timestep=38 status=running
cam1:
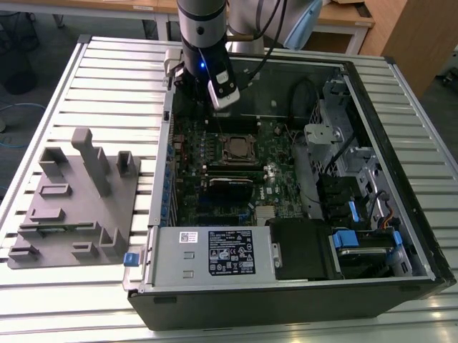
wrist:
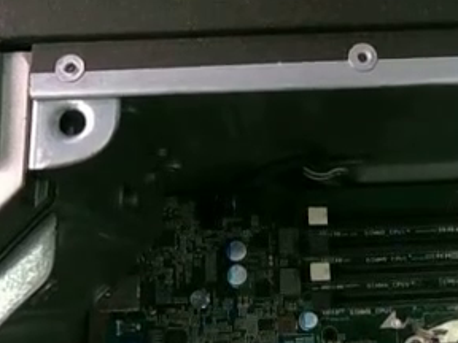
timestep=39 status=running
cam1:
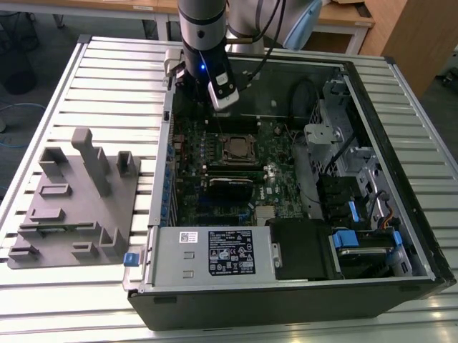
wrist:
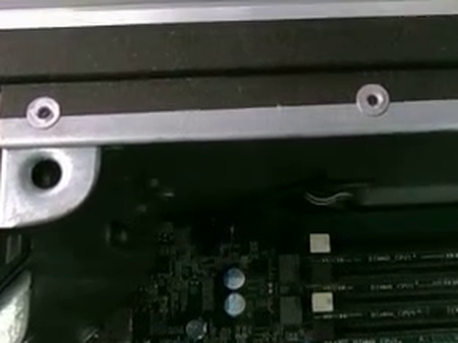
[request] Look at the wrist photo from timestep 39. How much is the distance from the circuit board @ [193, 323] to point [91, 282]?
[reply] 9.3 cm.
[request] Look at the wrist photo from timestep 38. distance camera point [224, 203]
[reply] 25.6 cm.
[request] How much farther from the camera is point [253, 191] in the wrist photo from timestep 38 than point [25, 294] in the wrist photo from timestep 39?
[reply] 14.4 cm.
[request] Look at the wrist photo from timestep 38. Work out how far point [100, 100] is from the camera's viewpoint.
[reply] 11.1 cm.
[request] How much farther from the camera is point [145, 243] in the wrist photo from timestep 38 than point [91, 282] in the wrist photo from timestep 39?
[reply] 5.3 cm.
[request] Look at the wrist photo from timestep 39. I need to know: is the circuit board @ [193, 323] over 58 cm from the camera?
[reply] No.
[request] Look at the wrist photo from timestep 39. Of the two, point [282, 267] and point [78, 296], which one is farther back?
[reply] Point [282, 267].
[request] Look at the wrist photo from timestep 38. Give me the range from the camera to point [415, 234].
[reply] 24.2 cm.
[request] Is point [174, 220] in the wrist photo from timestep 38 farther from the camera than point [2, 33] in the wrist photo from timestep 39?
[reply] Yes.
